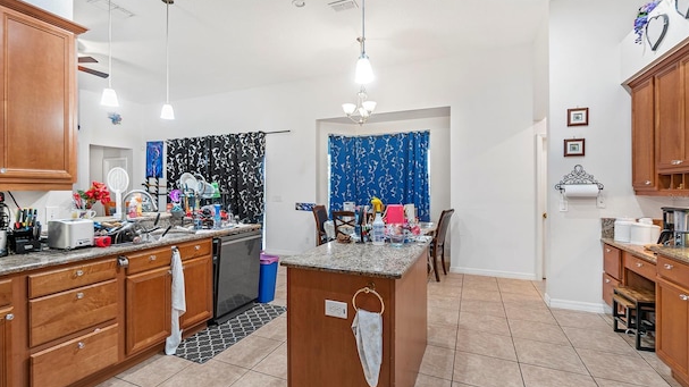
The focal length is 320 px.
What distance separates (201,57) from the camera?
15.4 feet

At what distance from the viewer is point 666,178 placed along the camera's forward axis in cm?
272

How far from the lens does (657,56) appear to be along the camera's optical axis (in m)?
2.57

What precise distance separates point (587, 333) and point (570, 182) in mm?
1424

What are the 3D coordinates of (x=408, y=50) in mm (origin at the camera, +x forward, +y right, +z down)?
(4417, 869, -1960)

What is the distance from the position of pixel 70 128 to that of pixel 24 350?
142cm

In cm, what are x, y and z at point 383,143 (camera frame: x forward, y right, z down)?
(549, 66, -85)

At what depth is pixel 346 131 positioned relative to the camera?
5863mm

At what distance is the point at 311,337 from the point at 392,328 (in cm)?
46

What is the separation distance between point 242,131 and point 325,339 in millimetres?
5184

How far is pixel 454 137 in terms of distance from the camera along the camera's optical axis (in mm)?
4655

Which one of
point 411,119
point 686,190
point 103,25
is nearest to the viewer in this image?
point 686,190

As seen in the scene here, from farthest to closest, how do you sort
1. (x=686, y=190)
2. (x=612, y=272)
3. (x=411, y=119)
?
(x=411, y=119) → (x=612, y=272) → (x=686, y=190)

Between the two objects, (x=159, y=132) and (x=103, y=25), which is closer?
(x=103, y=25)

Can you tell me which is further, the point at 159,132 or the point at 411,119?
the point at 159,132

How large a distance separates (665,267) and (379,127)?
4225mm

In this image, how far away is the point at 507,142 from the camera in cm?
434

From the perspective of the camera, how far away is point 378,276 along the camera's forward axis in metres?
1.53

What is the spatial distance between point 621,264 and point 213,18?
4.78 meters

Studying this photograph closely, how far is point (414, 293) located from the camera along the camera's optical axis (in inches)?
80.0

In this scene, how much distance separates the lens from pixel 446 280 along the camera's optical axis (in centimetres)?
428

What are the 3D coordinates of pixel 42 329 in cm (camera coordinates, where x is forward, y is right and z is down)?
(170, -162, 73)

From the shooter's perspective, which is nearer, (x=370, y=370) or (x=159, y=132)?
(x=370, y=370)
